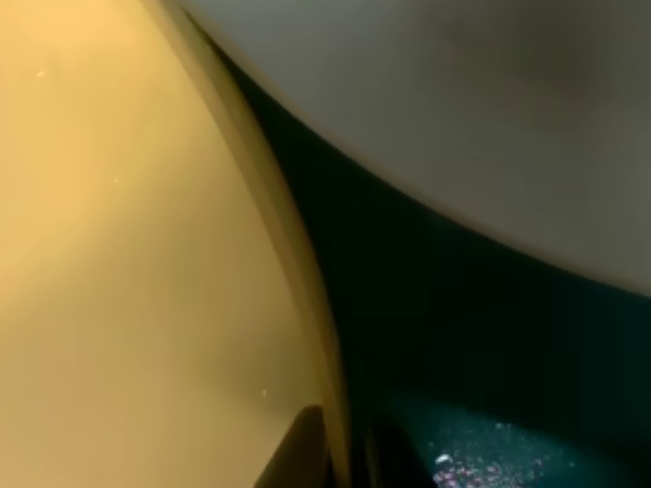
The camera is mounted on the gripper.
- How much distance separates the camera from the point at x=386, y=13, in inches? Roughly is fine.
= 4
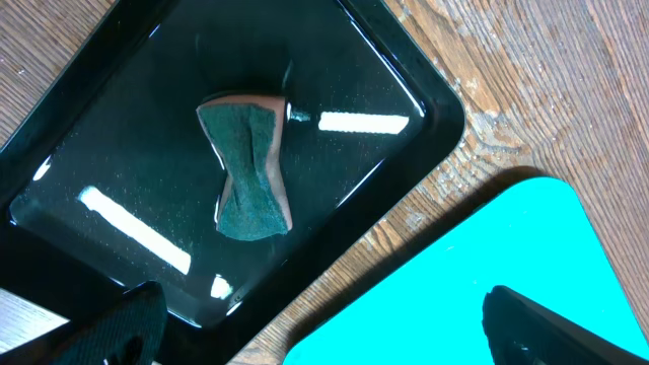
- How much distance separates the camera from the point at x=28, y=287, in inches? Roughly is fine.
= 8
